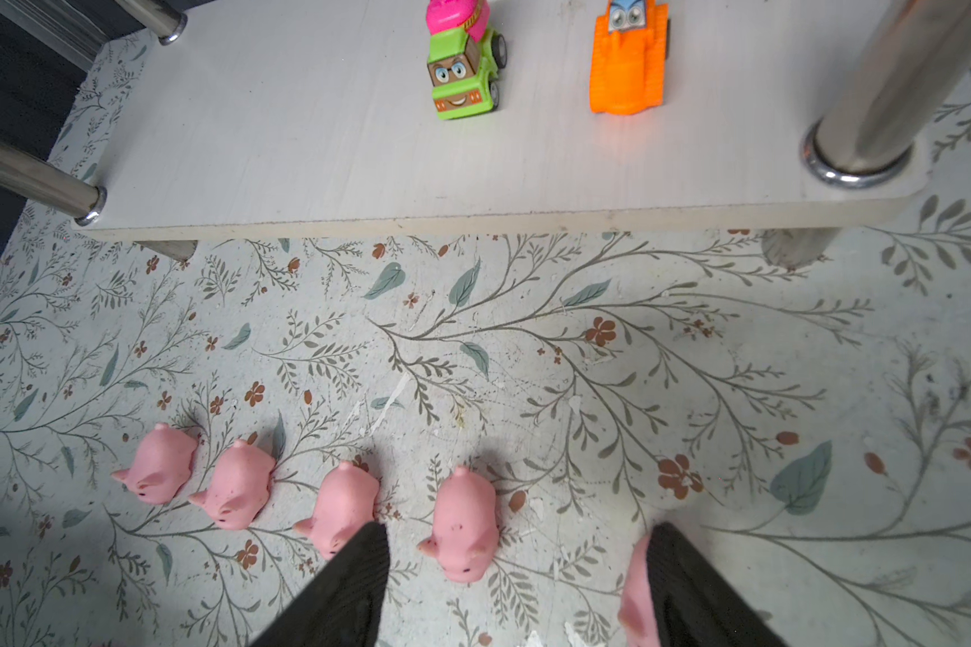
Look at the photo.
1. Where does the metal post near (84,206) sit laterally compared with the fingertips, in centimetres? No need to be exact.
31 centimetres to the left
2. Where does the orange vehicle near (633,26) sit laterally compared with the fingertips, in centimetres? No need to be exact.
5 centimetres to the right
3. Determine if the end effector, advanced 8.2 centimetres along its pointing direction, would still be short of the orange vehicle near (633,26).
yes
4. If the gripper moves 11 centimetres in the direction it points, is it still short of the metal post near (84,206), or not?
yes
5. Using the camera on my hand, how far up or down is the orange vehicle near (633,26) from where I point, in centimetres? No need to be exact.
12 centimetres up
